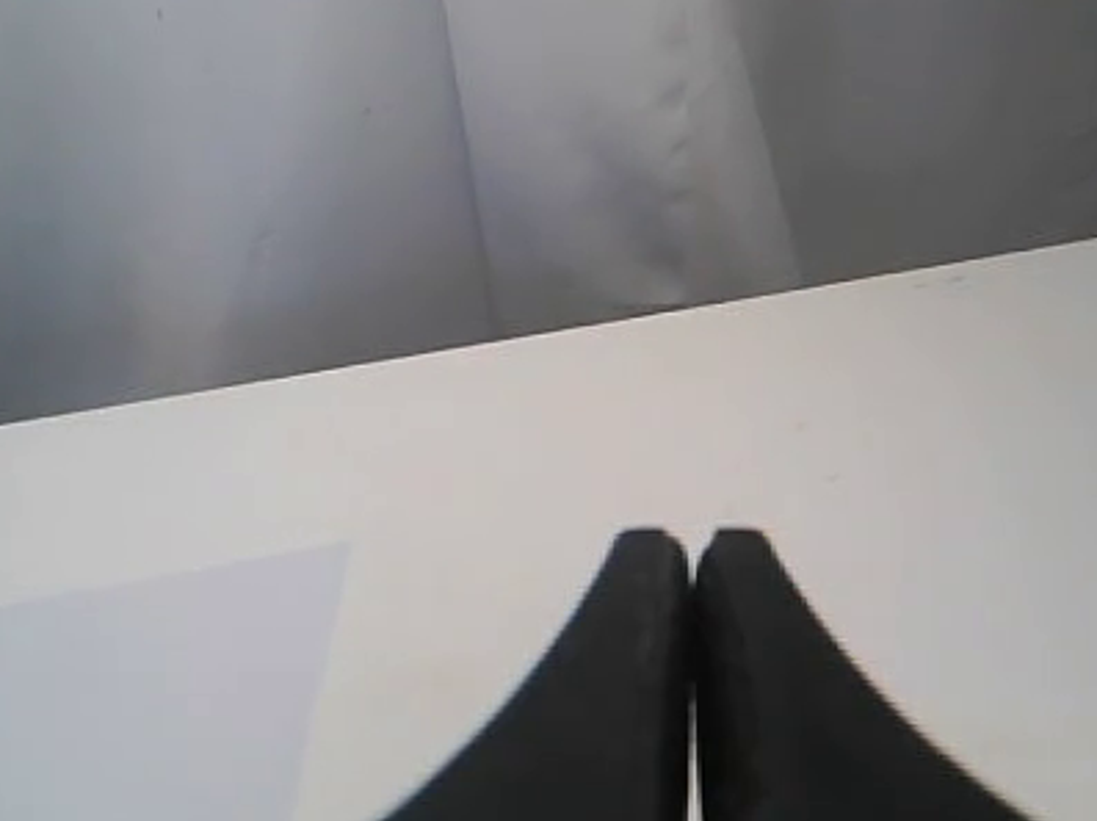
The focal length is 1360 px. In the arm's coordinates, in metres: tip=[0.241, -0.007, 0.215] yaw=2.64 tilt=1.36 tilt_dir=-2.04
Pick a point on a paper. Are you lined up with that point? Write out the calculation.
Paper: at (42, 747)
Where the gripper would land if lowered vertically: below the image
Error right in the image: about -0.252 m
Error up in the image: about 0.239 m
Image right, in the arm's axes = (cos(yaw), sin(yaw)) = (cos(2.64), sin(2.64)) = (-0.877, 0.481)
Image up, in the arm's axes = (-sin(yaw), cos(yaw)) = (-0.481, -0.877)
Move = error right * image right + error up * image up = -0.252 * (-0.877, 0.481) + 0.239 * (-0.481, -0.877) = (0.106, -0.331) m
Target = tip + move = (0.241, -0.007) + (0.106, -0.331) = (0.347, -0.338) m
Length of the move = sqrt(0.106^2 + (-0.331)^2) = 0.348 m
Lined up (within 0.02 m)? 0.348 >= 0.02, so no
